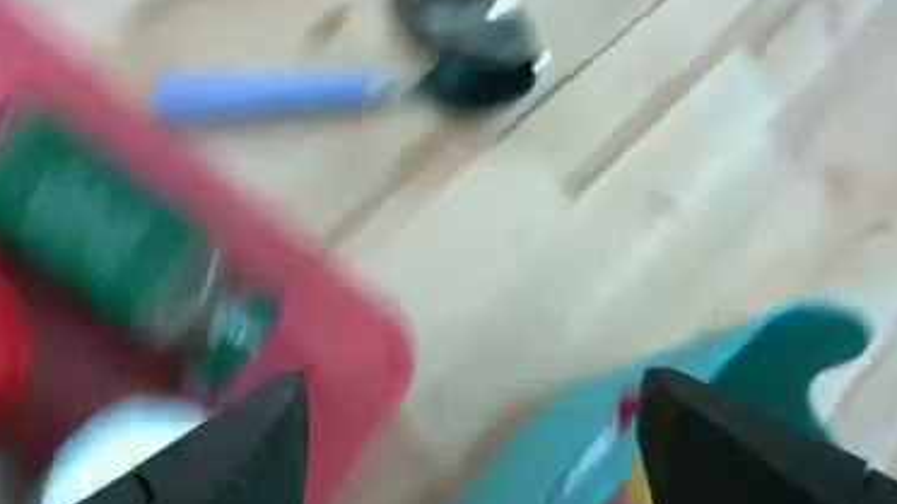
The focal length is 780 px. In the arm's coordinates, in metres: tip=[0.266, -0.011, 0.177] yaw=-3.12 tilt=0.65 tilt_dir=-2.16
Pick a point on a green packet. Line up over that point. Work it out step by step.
Green packet: pixel (112, 252)
Going straight down, the gripper lands at: (221, 400)
Gap right in the image ≈ -0.043 m
Gap up in the image ≈ 0.045 m
Image right, in the arm's axes = (cos(yaw), sin(yaw)) = (cos(-3.12), sin(-3.12)) = (-1.000, -0.022)
Image up, in the arm's axes = (-sin(yaw), cos(yaw)) = (0.022, -1.000)
Move = gap right · image right + gap up · image up = -0.043 · (-1.000, -0.022) + 0.045 · (0.022, -1.000) = (0.044, -0.044) m
New position = tip + move = (0.266, -0.011) + (0.044, -0.044) = (0.310, -0.055) m
Length of the move = √(0.044² + (-0.044)²) = 0.062 m
Lined up before the move (within 0.02 m)? 0.062 ≥ 0.02, so no
